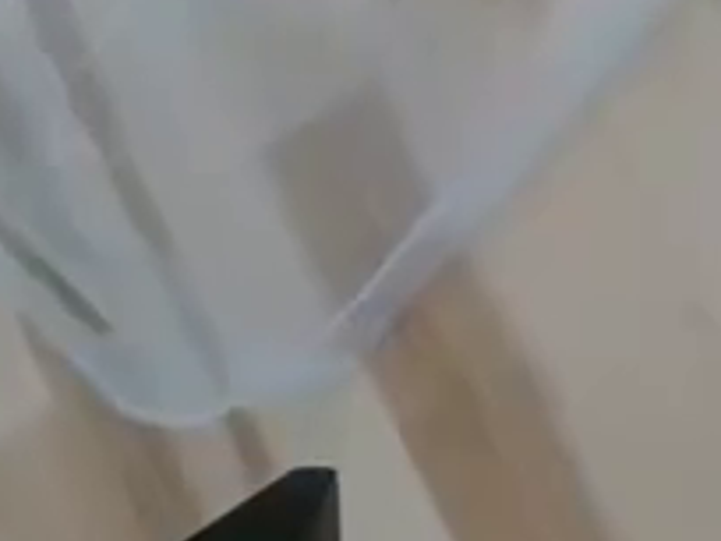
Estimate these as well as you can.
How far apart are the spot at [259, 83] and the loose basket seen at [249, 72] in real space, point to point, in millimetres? roughly 5mm
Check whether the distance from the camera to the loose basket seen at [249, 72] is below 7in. no
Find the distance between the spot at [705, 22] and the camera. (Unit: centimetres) roughly 30.3cm
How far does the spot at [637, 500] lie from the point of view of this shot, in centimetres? roughly 29.3cm
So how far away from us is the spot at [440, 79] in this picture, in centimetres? roughly 32.1cm
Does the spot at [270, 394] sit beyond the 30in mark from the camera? no
